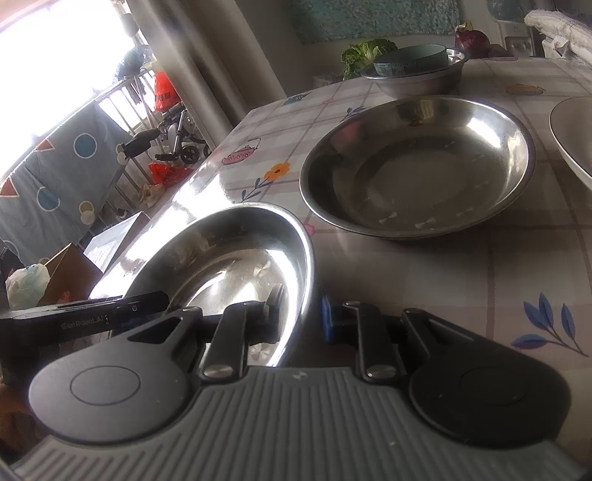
* **farther of the spot at column 407, row 26 and the spot at column 132, row 56:** the spot at column 132, row 56
* **distance camera to the spot at column 101, row 93:** 1.8 m
* **nearest pick (the spot at column 237, row 318, the spot at column 214, row 49):** the spot at column 237, row 318
